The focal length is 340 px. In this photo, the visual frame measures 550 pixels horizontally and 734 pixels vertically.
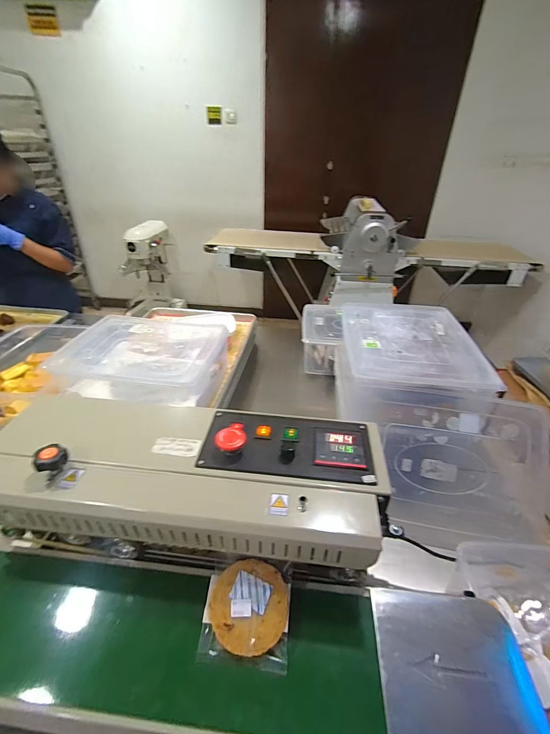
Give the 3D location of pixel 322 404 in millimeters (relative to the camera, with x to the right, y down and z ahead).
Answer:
(145, 114, 1044)

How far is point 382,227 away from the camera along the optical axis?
1.834 meters

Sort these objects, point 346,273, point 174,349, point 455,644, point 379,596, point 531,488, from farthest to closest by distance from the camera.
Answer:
1. point 346,273
2. point 174,349
3. point 531,488
4. point 379,596
5. point 455,644

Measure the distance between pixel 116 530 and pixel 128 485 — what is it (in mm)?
51

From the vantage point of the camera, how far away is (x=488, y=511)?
63.8 cm

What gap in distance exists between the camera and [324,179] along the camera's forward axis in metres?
2.494

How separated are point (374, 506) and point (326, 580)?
0.130 metres

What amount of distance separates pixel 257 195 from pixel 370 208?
888mm

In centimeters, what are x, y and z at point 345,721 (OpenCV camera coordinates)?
(6.9, 34.7, 33.2)

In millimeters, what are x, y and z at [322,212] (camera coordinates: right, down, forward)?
(354, -1139, 2529)

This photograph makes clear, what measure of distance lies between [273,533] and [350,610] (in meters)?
0.146

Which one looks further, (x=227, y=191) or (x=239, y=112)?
(x=227, y=191)

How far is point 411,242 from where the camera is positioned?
6.460 feet

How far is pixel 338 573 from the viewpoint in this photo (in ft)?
1.439

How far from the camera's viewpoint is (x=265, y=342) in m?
1.324

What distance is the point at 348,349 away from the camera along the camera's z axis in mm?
741

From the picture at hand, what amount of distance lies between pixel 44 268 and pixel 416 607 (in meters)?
1.627

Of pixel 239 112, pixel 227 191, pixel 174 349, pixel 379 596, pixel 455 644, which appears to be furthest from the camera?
pixel 227 191

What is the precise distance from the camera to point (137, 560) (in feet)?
1.492

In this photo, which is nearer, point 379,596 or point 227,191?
point 379,596

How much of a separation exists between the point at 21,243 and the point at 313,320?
3.763 feet

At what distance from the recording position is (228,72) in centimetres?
226.0

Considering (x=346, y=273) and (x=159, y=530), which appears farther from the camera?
(x=346, y=273)
